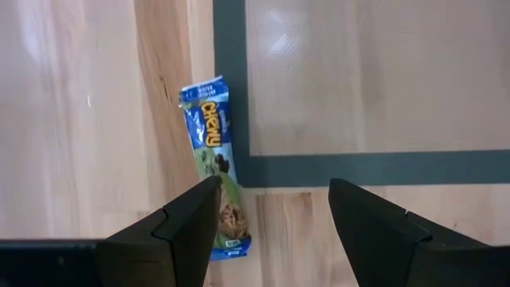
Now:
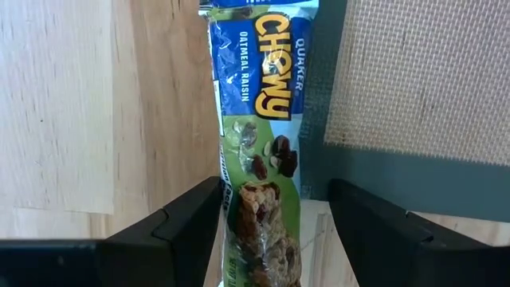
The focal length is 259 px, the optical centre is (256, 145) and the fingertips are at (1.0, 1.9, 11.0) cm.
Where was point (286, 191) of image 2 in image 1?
[226, 179]
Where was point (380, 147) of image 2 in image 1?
[279, 155]
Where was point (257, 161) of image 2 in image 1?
[209, 167]
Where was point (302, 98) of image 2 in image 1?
[229, 136]
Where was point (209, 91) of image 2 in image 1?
[187, 139]
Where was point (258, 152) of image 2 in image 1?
[209, 163]
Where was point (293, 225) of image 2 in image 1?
[234, 197]
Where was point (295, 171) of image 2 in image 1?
[229, 170]
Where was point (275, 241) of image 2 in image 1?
[224, 205]
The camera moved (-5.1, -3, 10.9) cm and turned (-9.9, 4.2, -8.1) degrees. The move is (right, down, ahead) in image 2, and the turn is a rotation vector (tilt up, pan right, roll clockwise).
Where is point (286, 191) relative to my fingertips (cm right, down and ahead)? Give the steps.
In image 1: (226, 179)
Lens distortion: small
Without the rotation = (226, 179) rotated by (9.9, -4.2, 8.1) degrees = (205, 128)
Shift in x = 205 - 286 = -81 px
Pixels from centre = 205 - 256 = -51 px
Depth = (focal length · move right - pixels from centre · move ahead) / shift = (259 · (-5.1) - (-51) · 10.9) / (-81) = (-1320.9 - (-555.9)) / (-81) = -765 / (-81) = 9.4 cm
Right of the camera = (x - centre x) · depth / focal length = (286 - 256) · 9.4 / 259 = 1.1 cm
Down from the camera = (y - centre y) · depth / focal length = (191 - 145) · 9.4 / 259 = 1.7 cm
From the fingertips = (right, down, depth) - fingertips = (1.1, 1.7, 9.4) - (1.0, 1.9, 11.0) = (0.1, -0.2, -1.6) cm
Would closing now pinch that exact spot? yes
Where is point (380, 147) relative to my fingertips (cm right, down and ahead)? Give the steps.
In image 1: (279, 155)
Lens distortion: small
Without the rotation = (279, 155) rotated by (9.9, -4.2, 8.1) degrees = (262, 112)
Shift in x = 262 - 380 = -118 px
Pixels from centre = 262 - 256 = 6 px
Depth = (focal length · move right - pixels from centre · move ahead) / shift = (259 · (-5.1) - 6 · 10.9) / (-118) = (-1320.9 - 65.4) / (-118) = -1386.3 / (-118) = 11.7 cm
Right of the camera = (x - centre x) · depth / focal length = (380 - 256) · 11.7 / 259 = 5.6 cm
Down from the camera = (y - centre y) · depth / focal length = (147 - 145) · 11.7 / 259 = 0.1 cm
From the fingertips = (right, down, depth) - fingertips = (5.6, 0.1, 11.7) - (1.0, 1.9, 11.0) = (4.6, -1.8, 0.7) cm
Would closing now pinch that exact spot? maybe
